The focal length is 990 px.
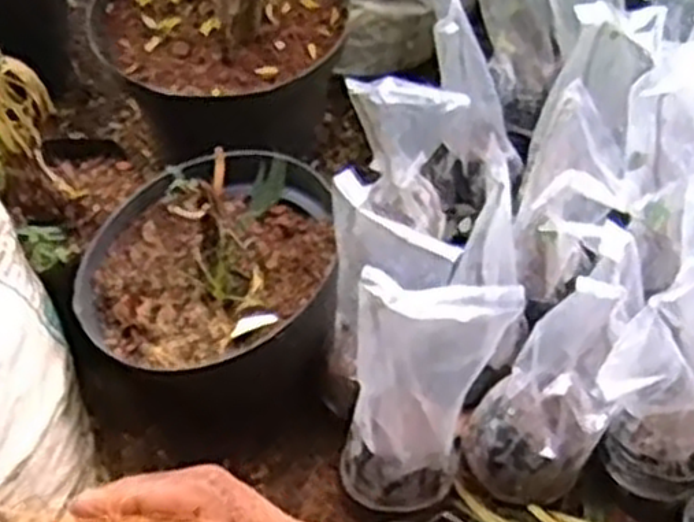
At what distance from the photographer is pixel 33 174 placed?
91.3cm

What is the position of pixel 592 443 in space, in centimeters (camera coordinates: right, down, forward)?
(19.2, 14.3, 77.5)

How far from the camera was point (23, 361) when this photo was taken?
0.81 m

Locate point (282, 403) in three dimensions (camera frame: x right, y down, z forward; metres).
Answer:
(-0.060, 0.132, 0.914)

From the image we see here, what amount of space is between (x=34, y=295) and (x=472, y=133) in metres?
0.44

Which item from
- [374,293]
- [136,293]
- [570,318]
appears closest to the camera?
[374,293]

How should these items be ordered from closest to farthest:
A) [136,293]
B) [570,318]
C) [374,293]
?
[374,293]
[570,318]
[136,293]

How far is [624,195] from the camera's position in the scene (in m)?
0.81

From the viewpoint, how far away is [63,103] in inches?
49.22

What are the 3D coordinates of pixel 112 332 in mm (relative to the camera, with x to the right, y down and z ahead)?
(-204, 62, 859)

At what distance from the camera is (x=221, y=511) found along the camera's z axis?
0.992 ft

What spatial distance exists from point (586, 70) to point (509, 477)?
14.05 inches

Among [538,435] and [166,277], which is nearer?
[538,435]

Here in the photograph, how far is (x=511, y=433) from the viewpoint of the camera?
0.78 metres

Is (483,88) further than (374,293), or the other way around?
(483,88)

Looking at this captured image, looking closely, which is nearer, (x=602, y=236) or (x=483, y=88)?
(x=602, y=236)

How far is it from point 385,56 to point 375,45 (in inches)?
0.82

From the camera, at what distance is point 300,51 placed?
3.433ft

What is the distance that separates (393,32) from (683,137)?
1.626 ft

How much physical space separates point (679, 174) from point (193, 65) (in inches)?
19.81

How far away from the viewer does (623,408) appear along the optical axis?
765 mm

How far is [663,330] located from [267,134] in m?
0.57

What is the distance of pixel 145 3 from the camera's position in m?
1.10
